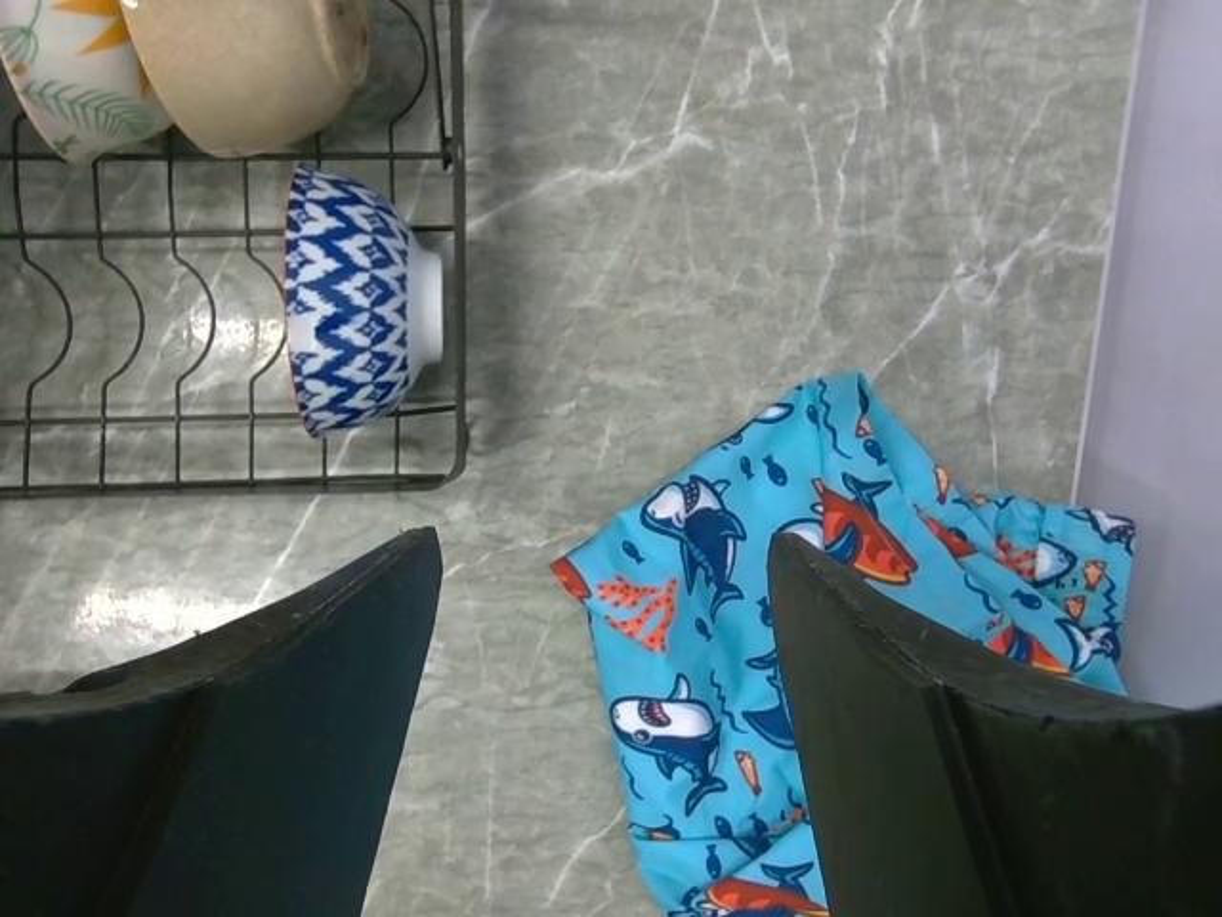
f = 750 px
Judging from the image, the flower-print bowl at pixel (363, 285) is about 9.6 centimetres long.
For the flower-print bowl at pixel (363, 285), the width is 6.5 centimetres.
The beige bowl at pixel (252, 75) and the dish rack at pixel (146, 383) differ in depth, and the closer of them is the beige bowl.
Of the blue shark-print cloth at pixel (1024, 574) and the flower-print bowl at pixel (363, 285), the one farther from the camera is the blue shark-print cloth.
